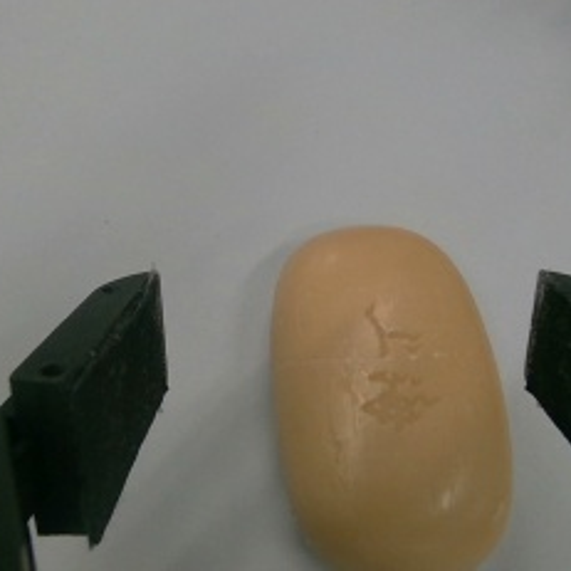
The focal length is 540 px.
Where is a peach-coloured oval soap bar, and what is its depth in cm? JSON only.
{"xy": [389, 399], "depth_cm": 12.7}
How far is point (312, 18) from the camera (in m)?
0.220
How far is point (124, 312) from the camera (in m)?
0.084
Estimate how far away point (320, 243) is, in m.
0.152
